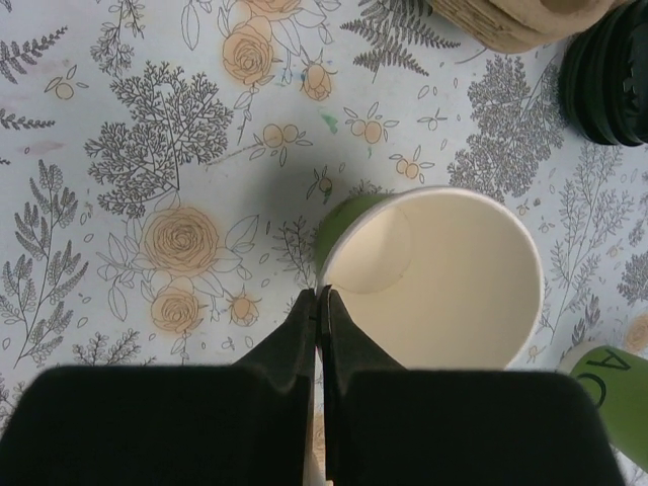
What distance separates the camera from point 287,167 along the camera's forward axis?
0.230m

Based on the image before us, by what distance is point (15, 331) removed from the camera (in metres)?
0.207

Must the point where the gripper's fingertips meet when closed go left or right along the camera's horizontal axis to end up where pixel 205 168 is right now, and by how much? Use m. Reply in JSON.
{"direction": "left", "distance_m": 0.064}

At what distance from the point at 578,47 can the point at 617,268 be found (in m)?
0.190

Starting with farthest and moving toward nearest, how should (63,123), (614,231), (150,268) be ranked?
(614,231) → (150,268) → (63,123)

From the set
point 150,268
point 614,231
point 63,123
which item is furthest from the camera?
point 614,231

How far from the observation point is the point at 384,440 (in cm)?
3.1

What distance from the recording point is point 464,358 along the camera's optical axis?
17.4cm

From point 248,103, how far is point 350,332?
159mm

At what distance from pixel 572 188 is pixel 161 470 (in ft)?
1.128

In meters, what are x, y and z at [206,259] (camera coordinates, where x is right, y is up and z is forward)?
(-0.068, -0.007, 0.228)

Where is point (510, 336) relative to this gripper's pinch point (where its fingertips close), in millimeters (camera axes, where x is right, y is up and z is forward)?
(79, -18, 16)

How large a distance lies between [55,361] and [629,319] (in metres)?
0.451

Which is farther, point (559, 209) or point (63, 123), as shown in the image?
point (559, 209)

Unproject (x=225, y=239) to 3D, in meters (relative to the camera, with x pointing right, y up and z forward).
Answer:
(-0.057, 0.005, 0.229)

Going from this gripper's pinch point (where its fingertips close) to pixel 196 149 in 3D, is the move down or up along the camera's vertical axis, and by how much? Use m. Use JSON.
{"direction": "up", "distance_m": 0.072}

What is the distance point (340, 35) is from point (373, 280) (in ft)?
0.464

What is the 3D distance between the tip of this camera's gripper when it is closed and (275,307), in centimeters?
10.6

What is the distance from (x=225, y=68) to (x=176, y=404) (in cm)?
20.8

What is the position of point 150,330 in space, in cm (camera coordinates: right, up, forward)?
(-10.1, -4.8, 22.9)

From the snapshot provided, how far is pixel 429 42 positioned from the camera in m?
0.238

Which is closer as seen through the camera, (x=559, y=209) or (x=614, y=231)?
(x=559, y=209)

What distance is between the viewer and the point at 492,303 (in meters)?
0.174

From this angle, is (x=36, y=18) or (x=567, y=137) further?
(x=567, y=137)

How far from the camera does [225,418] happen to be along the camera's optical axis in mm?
32

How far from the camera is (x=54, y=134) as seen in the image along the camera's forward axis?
19.1 cm

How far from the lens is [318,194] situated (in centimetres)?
24.0
